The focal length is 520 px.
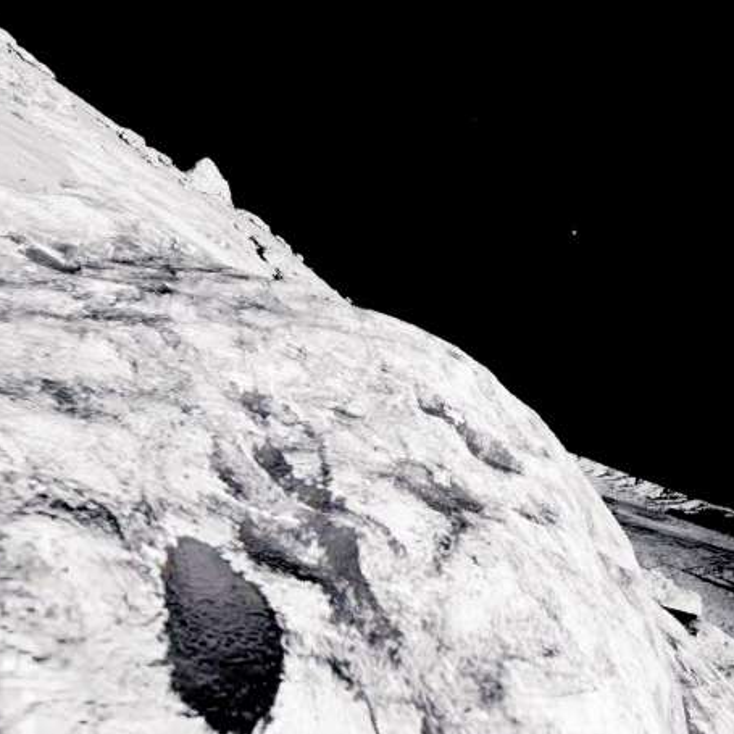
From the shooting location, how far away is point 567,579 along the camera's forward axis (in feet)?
14.6

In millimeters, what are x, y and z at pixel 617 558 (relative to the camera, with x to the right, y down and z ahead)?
(2883, 2271, 6276)

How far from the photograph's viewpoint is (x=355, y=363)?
5.34m

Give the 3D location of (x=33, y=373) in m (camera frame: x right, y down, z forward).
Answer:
(-2.05, 0.04, 2.95)

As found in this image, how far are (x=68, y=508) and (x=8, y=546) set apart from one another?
375mm

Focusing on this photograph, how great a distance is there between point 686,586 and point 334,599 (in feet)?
212

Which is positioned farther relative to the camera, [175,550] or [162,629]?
[175,550]

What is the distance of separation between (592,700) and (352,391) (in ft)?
9.71

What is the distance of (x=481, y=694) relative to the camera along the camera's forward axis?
10.2 ft

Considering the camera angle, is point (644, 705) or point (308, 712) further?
point (644, 705)

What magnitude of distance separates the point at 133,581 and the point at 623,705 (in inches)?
135

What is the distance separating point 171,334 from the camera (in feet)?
13.9

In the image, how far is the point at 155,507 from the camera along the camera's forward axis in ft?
8.73

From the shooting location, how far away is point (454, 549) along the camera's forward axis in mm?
3858

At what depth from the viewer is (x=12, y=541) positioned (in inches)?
72.9

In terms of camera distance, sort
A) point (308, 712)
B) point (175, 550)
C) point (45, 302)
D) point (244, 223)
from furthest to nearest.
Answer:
point (244, 223)
point (45, 302)
point (175, 550)
point (308, 712)

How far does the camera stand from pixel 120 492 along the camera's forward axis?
255 centimetres

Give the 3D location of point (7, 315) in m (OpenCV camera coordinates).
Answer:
(-2.56, -0.36, 3.42)

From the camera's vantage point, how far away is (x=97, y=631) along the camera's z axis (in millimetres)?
1874

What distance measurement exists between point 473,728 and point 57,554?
8.17 feet

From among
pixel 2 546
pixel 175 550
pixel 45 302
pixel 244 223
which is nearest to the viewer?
pixel 2 546

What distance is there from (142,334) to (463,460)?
3.16m

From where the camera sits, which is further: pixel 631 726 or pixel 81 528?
pixel 631 726
